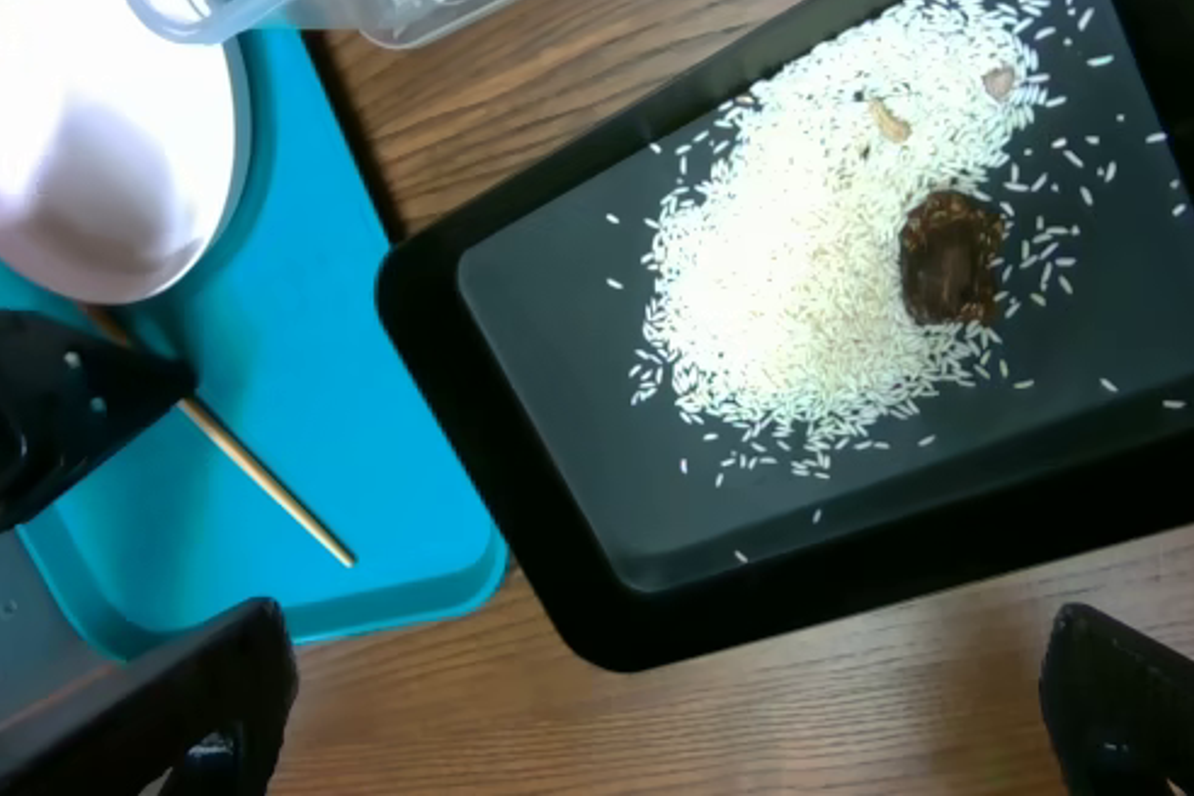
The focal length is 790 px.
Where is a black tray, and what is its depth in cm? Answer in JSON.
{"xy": [1066, 469], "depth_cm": 27.3}
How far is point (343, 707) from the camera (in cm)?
42.3
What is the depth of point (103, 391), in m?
0.316
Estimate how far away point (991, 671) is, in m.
0.306
